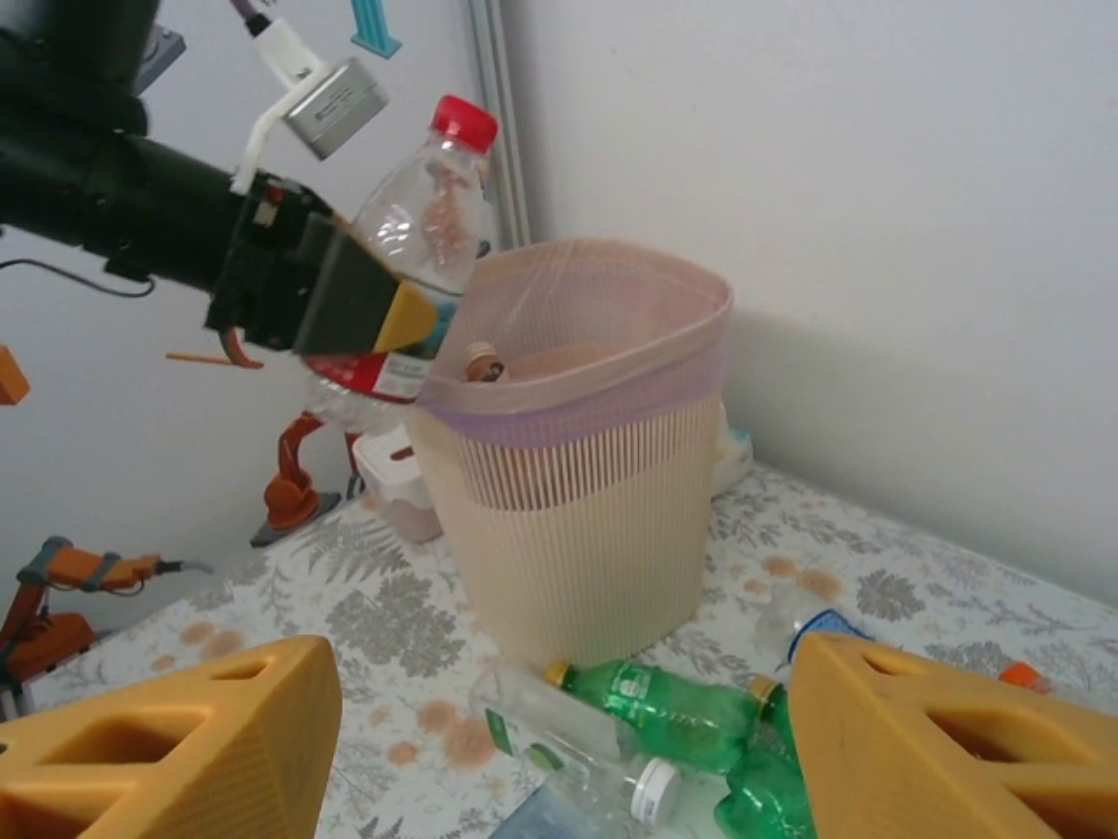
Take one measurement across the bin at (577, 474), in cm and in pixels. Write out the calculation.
Actual span: about 23.3 cm
Edges: (409, 432), (711, 472)
Span in the image = sqrt((711 - 409)^2 + (472 - 432)^2) = 305 px
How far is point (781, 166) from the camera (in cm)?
68.8
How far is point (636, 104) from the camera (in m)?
0.786
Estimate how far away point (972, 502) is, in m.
0.685
